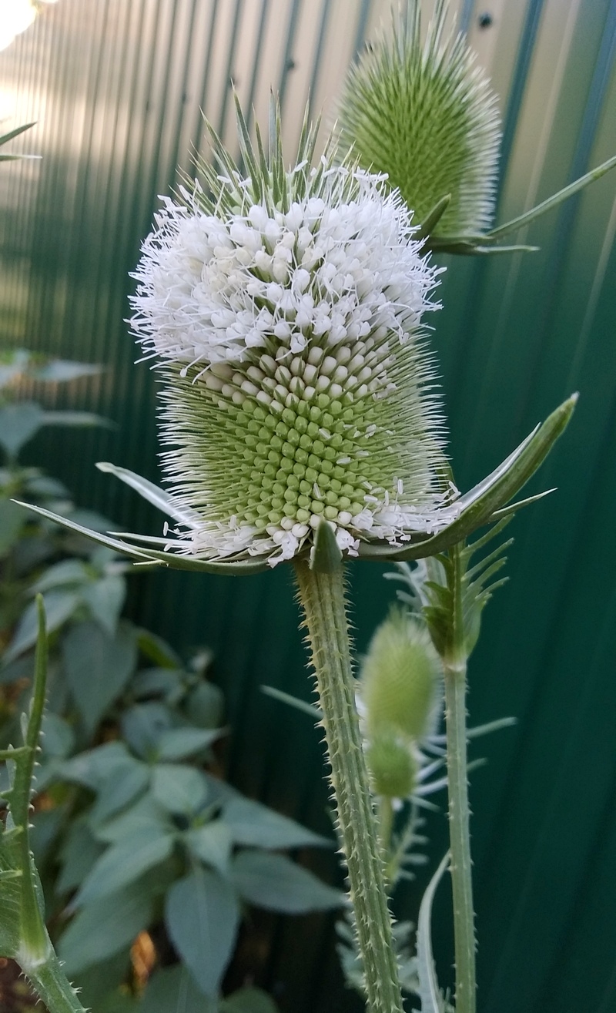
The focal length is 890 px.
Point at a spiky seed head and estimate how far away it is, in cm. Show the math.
Pixel: (289, 354)
Edges: (238, 112), (308, 540)
Apparent size = sqrt((308 - 238)^2 + (540 - 112)^2) = 434 px
True size: about 8.3 cm
Distance = focal length * true size / apparent size = 890 * 8.3 / 434 = 17.0 cm
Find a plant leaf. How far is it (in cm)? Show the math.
Pixel: (151, 554)
Edges: (13, 501), (260, 572)
Apparent size = sqrt((260 - 13)^2 + (572 - 501)^2) = 257 px
True size: about 4.5 cm
Distance = focal length * true size / apparent size = 890 * 4.5 / 257 = 15.6 cm
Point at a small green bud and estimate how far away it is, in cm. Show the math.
Pixel: (400, 679)
Edges: (400, 732), (401, 610)
Apparent size = sqrt((401 - 400)^2 + (732 - 610)^2) = 122 px
True size: about 3.8 cm
Distance = focal length * true size / apparent size = 890 * 3.8 / 122 = 27.7 cm
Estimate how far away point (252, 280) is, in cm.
16.3
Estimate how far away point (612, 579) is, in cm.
30.4
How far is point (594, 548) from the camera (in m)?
0.311
